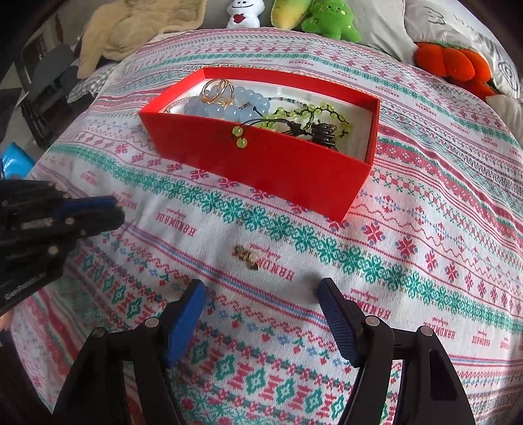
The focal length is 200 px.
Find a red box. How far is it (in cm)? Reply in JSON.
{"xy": [261, 160], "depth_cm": 11.9}
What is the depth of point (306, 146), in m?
0.094
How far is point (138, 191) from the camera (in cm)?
15.6
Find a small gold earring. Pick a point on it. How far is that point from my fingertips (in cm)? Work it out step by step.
Where the fingertips would meet: pixel (264, 285), depth ≈ 12.9 cm
Small gold earring: pixel (247, 257), depth ≈ 12.5 cm
Forward = object depth - fingertip depth = 12.5 - 12.9 = -0.4 cm
Right of the fingertips ≈ -1.1 cm
Down from the fingertips ≈ -2.0 cm
Straight-line distance = √(forward² + right² + down²) = √((-0.4)² + (-1.1)² + (-2.0)²) = 2.3 cm
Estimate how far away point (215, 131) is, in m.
0.114
